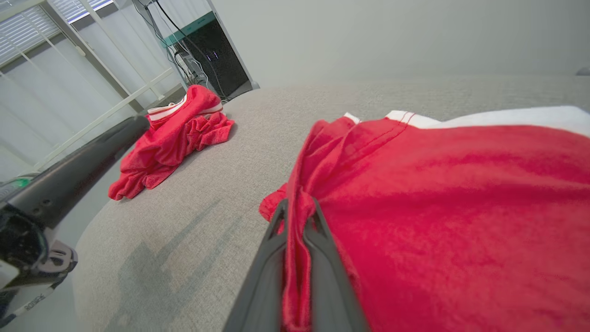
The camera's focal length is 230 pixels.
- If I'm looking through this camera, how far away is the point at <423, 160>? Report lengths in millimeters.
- About 135 millimeters.
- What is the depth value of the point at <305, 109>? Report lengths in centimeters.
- About 32.1 centimeters.
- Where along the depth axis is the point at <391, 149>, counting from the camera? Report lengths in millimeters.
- About 154 millimeters.
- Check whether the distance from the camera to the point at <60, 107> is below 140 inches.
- Yes.
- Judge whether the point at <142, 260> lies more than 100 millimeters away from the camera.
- Yes.
